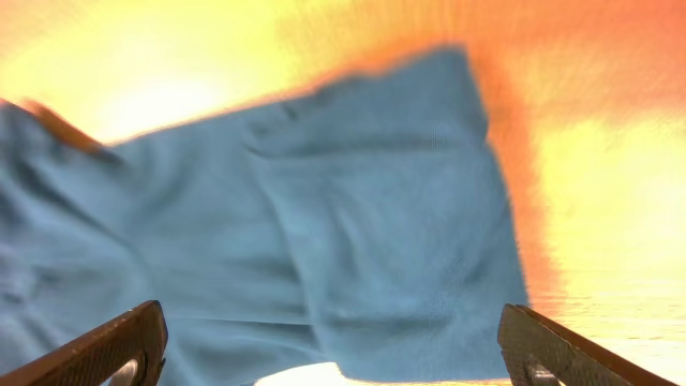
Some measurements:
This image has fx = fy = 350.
[request] For the next grasp on the blue cloth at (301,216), shift left or shift right?
[reply] left
[request] remaining fingertip advance to the blue cloth?
[reply] 0.13 m
